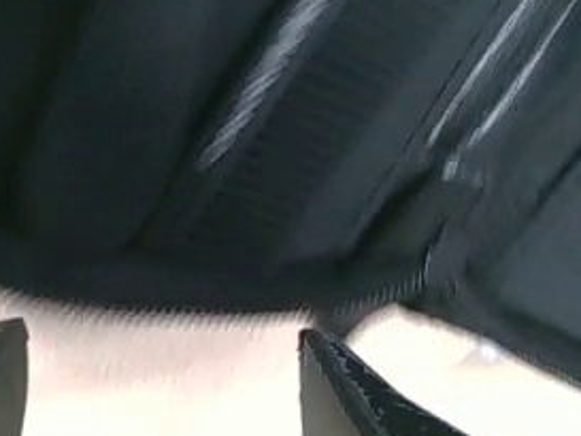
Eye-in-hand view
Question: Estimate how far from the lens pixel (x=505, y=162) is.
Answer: Pixel (x=505, y=162) sits about 15.4 centimeters away.

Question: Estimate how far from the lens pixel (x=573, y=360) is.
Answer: Pixel (x=573, y=360) sits about 18.8 centimeters away.

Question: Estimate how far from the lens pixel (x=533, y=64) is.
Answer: Pixel (x=533, y=64) sits about 14.4 centimeters away.

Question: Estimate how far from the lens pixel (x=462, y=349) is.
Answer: Pixel (x=462, y=349) sits about 19.1 centimeters away.

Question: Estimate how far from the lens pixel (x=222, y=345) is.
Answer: Pixel (x=222, y=345) sits about 17.4 centimeters away.

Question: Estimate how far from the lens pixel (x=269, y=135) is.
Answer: Pixel (x=269, y=135) sits about 14.0 centimeters away.

